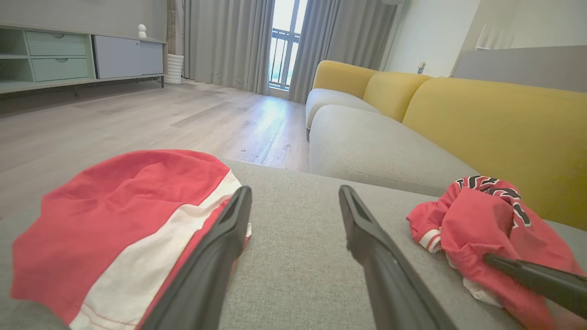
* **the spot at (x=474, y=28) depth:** 147 cm
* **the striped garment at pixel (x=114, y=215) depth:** 19 cm
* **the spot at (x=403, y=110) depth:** 159 cm
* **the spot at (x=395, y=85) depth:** 178 cm
